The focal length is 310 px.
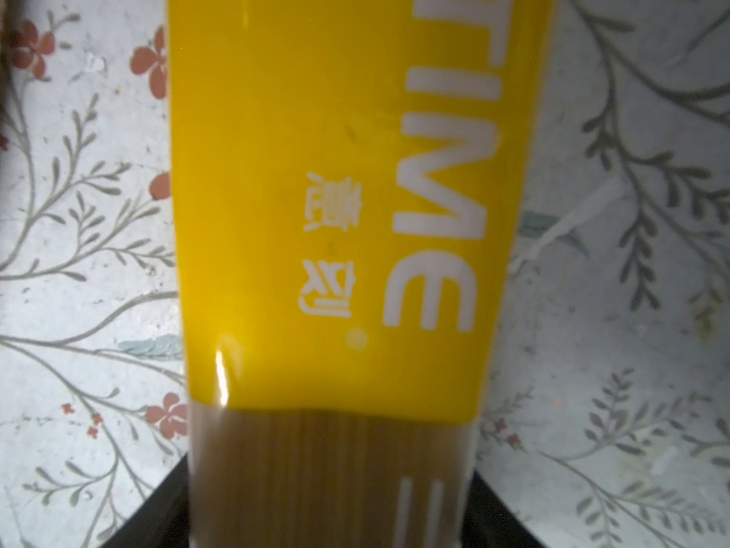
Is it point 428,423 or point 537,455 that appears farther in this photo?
point 537,455

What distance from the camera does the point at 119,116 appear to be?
7.4cm

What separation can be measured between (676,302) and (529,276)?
4.1 centimetres

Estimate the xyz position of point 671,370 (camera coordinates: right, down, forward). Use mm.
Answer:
(88, 26, 102)

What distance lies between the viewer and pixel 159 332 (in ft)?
0.28

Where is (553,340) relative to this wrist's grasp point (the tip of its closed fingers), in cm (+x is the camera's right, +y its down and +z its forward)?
(6.8, -3.1, 0.3)

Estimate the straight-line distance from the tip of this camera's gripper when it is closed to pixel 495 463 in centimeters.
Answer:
5.5

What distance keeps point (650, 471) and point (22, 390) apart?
0.20 meters

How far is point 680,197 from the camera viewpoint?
0.09 m

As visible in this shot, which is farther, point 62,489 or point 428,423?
point 62,489

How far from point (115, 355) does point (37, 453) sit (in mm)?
46

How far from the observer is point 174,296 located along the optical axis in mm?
84

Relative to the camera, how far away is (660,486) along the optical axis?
0.360 feet

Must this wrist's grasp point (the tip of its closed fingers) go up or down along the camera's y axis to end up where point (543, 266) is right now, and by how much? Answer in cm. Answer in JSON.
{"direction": "up", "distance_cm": 5.1}

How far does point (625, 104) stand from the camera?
87mm

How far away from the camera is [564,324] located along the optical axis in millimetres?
97

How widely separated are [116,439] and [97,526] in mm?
34

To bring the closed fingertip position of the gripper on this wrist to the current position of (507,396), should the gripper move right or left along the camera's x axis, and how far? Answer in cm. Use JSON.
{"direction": "right", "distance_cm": 5.6}

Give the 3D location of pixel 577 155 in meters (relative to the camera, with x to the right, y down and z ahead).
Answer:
(0.055, -0.029, 0.088)

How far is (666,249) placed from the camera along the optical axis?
95 mm

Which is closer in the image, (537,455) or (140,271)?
(140,271)

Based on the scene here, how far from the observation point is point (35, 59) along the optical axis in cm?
6.9

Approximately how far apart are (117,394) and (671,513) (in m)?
0.18

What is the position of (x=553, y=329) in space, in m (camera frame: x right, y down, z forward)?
(0.053, 0.015, 0.097)

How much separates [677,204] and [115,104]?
153 mm
